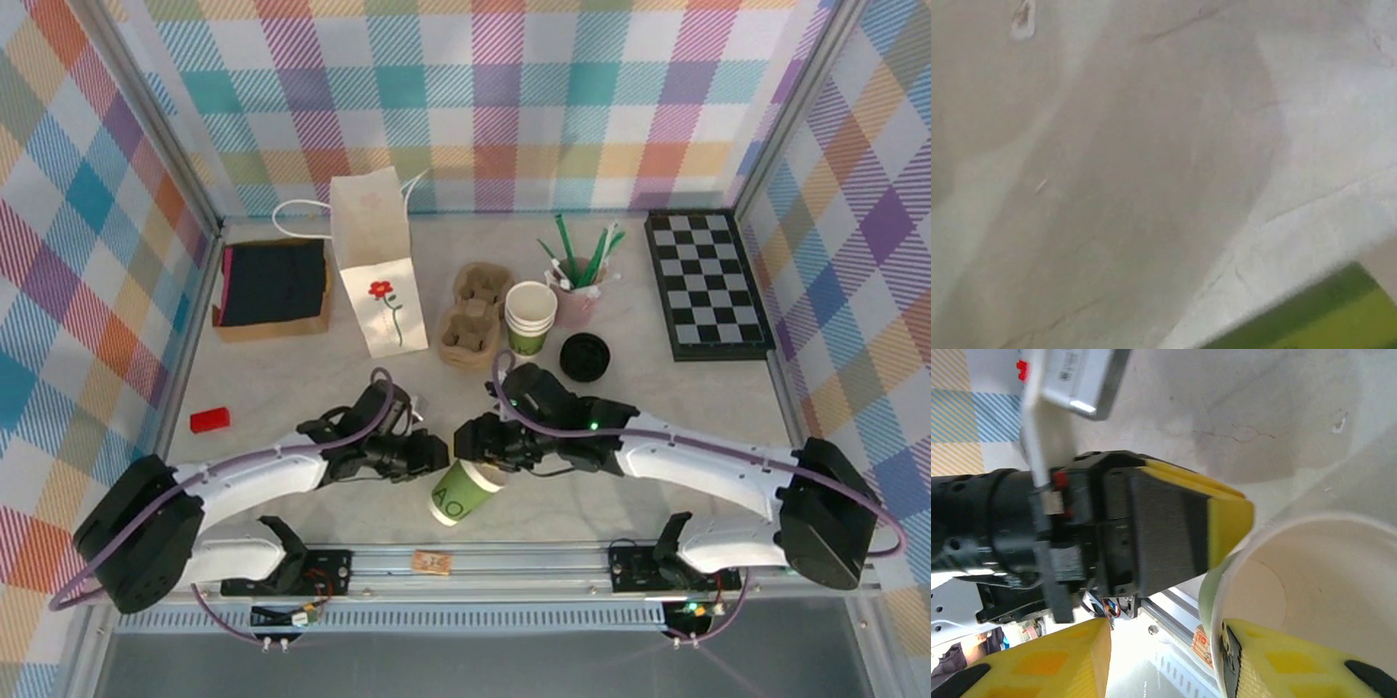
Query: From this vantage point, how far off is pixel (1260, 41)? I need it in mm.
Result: 173
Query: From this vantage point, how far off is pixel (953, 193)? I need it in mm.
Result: 115
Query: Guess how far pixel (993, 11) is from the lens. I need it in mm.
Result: 110
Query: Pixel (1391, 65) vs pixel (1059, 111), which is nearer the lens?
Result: pixel (1059, 111)
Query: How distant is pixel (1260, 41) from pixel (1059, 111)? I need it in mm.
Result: 68
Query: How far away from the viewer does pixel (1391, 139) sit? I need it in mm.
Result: 254
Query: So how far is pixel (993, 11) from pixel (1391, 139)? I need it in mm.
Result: 186
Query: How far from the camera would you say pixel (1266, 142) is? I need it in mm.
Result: 189
